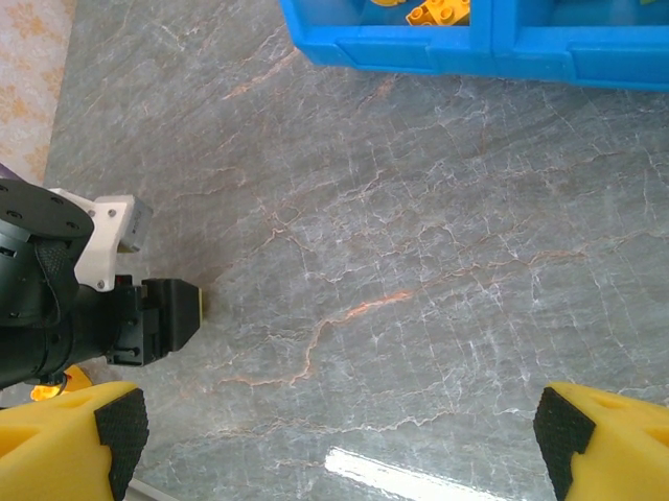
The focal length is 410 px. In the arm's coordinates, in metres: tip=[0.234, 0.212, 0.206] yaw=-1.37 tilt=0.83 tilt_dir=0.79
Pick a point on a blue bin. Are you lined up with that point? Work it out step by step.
Blue bin: at (581, 42)
Going straight down, the gripper lands at: (499, 357)
Offset right in the image ~ 0.064 m
Offset up in the image ~ 0.162 m
Image right, in the arm's axes = (cos(yaw), sin(yaw)) = (cos(-1.37), sin(-1.37)) = (0.199, -0.980)
Image up, in the arm's axes = (-sin(yaw), cos(yaw)) = (0.980, 0.199)
Move = offset right * image right + offset up * image up = 0.064 * (0.199, -0.980) + 0.162 * (0.980, 0.199) = (0.171, -0.030) m
Target = tip + move = (0.234, 0.212) + (0.171, -0.030) = (0.405, 0.182) m
Length of the move = sqrt(0.171**2 + (-0.030)**2) = 0.174 m
Lined up (within 0.02 m)? 0.174 >= 0.02, so no
